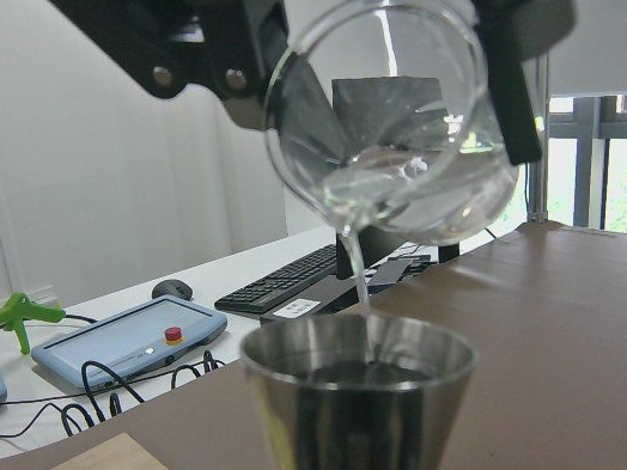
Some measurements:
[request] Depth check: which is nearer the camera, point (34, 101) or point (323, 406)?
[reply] point (323, 406)
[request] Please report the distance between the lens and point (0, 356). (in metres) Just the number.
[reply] 1.026
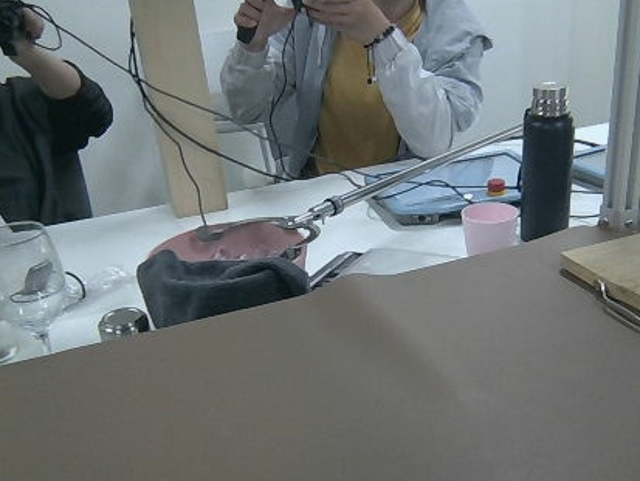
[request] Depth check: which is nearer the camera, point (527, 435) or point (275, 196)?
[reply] point (527, 435)
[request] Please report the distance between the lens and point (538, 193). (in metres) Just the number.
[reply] 1.024
